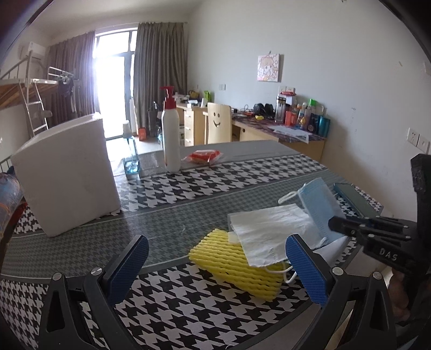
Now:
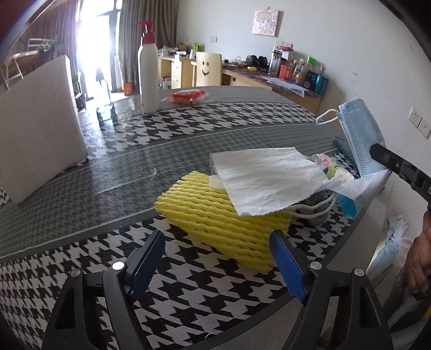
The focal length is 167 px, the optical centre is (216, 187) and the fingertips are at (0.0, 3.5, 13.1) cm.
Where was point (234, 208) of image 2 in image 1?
[246, 258]
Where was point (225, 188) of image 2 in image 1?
[239, 242]
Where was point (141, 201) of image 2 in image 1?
[175, 251]
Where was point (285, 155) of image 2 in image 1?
[287, 212]
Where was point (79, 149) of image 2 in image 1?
[114, 201]
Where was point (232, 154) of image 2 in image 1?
[245, 214]
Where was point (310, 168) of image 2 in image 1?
[306, 222]
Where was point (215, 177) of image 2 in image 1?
[232, 234]
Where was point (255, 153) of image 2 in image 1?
[263, 212]
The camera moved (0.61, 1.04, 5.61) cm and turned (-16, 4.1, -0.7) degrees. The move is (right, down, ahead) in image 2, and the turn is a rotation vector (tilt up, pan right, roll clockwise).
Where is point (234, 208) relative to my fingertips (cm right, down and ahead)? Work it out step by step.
In image 1: (246, 258)
Lens distortion: small
With the camera's turn undone = (246, 258) rotated by (16, -4.1, 0.7) degrees = (231, 207)
Disparity in x = 231 - 234 = -3 px, too small to triangulate
Depth ≈ 12.9 cm
Right of the camera = (x - centre x) × depth / focal length = (234 - 216) × 12.9 / 167 = 1.4 cm
Down from the camera = (y - centre y) × depth / focal length = (208 - 187) × 12.9 / 167 = 1.6 cm
From the fingertips = (right, down, depth) - fingertips = (1.4, 1.6, 12.9) - (0.0, 3.5, 13.1) = (1.4, -1.9, -0.2) cm
Between the fingers? no
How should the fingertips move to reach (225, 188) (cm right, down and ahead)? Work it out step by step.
In image 1: (239, 242)
Lens distortion: small
With the camera's turn undone = (239, 242) rotated by (16, -4.1, 0.7) degrees = (226, 193)
Disparity in y = 193 - 188 = 5 px, too small to triangulate
Depth ≈ 14.3 cm
Right of the camera = (x - centre x) × depth / focal length = (225 - 216) × 14.3 / 167 = 0.8 cm
Down from the camera = (y - centre y) × depth / focal length = (188 - 187) × 14.3 / 167 = 0.1 cm
From the fingertips = (right, down, depth) - fingertips = (0.8, 0.1, 14.3) - (0.0, 3.5, 13.1) = (0.8, -3.4, 1.2) cm
Between the fingers? no
